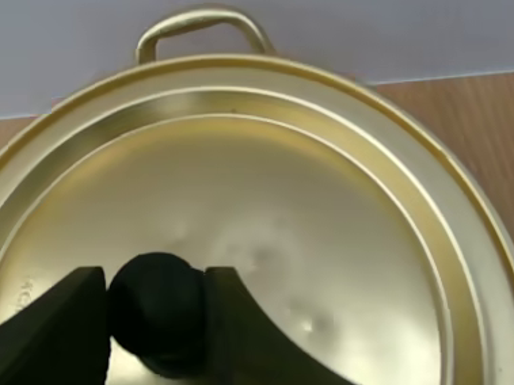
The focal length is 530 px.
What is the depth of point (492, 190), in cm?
22.7
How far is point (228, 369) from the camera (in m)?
0.070
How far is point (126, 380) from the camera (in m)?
0.151
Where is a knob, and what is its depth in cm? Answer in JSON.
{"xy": [157, 321], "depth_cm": 11.6}
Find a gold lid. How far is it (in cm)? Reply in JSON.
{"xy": [312, 239], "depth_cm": 16.4}
